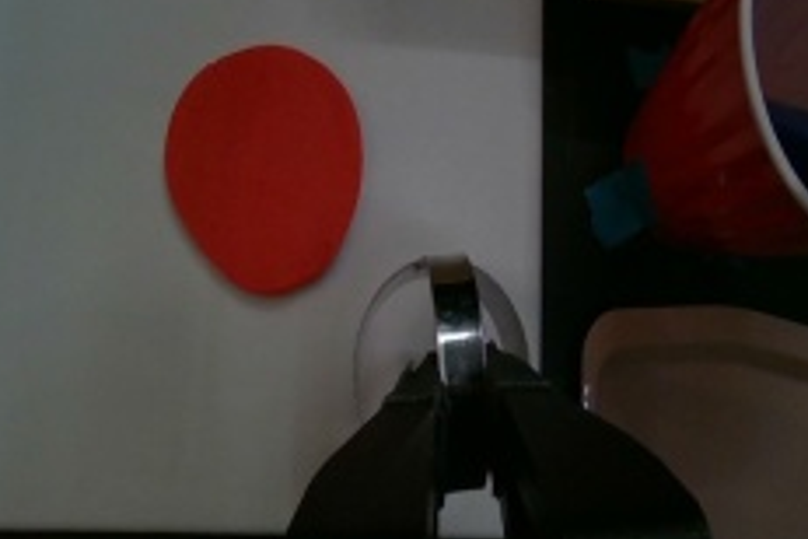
If the robot picked up the pink tray at (736, 442), which way would it have to carry it in the image to reach the flat red dough disc, down or up?
Answer:
up
The flat red dough disc remains still. In the picture, must the white cutting board at (131, 390) travel down or up to get to it?
Answer:
up
Is the flat red dough disc to the right of the pink tray at (736, 442) or to the left of it, in the image?
Answer:
left
Keeping the flat red dough disc where it is, which way must the white cutting board at (131, 390) be moved to reach it, right or left?
Answer:
right
At a 2in opening, is the flat red dough disc too wide for the gripper fingers?
Answer:
yes
